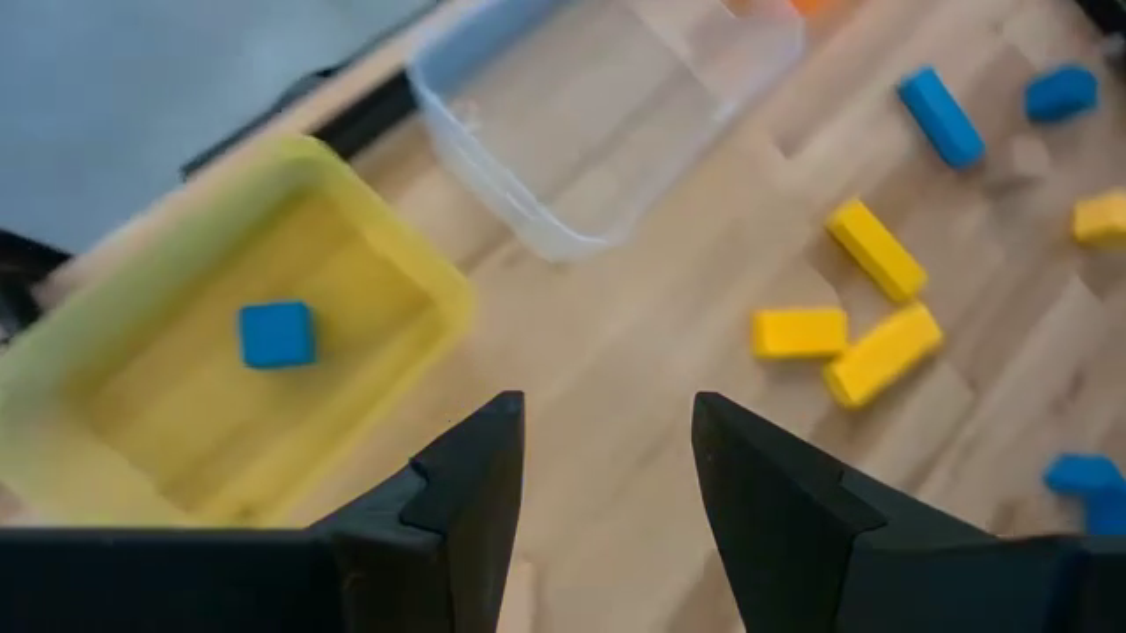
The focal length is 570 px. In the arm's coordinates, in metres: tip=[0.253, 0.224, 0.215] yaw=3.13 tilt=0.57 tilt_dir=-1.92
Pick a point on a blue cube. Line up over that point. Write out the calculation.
Blue cube: pixel (275, 324)
Where the gripper would land: (504, 426)
Offset right in the image ~ -0.117 m
Offset up in the image ~ 0.050 m
Image right, in the arm's axes = (cos(yaw), sin(yaw)) = (cos(3.13), sin(3.13)) = (-1.000, 0.012)
Image up, in the arm's axes = (-sin(yaw), cos(yaw)) = (-0.012, -1.000)
Move = offset right * image right + offset up * image up = -0.117 * (-1.000, 0.012) + 0.050 * (-0.012, -1.000) = (0.116, -0.051) m
New position = tip + move = (0.253, 0.224) + (0.116, -0.051) = (0.369, 0.173) m
Distance to move = sqrt(0.116**2 + (-0.051)**2) = 0.127 m
Lined up before the move (within 0.02 m)? 0.127 >= 0.02, so no
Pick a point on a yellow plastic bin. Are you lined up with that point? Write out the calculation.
Yellow plastic bin: pixel (159, 436)
Where the gripper would land: (504, 426)
Offset right in the image ~ -0.177 m
Offset up in the image ~ -0.005 m
Image right, in the arm's axes = (cos(yaw), sin(yaw)) = (cos(3.13), sin(3.13)) = (-1.000, 0.012)
Image up, in the arm's axes = (-sin(yaw), cos(yaw)) = (-0.012, -1.000)
Move = offset right * image right + offset up * image up = -0.177 * (-1.000, 0.012) + (-0.005) * (-0.012, -1.000) = (0.177, 0.003) m
New position = tip + move = (0.253, 0.224) + (0.177, 0.003) = (0.430, 0.227) m
Distance to move = sqrt(0.177**2 + 0.003**2) = 0.177 m
Lined up (within 0.02 m)? 0.177 >= 0.02, so no
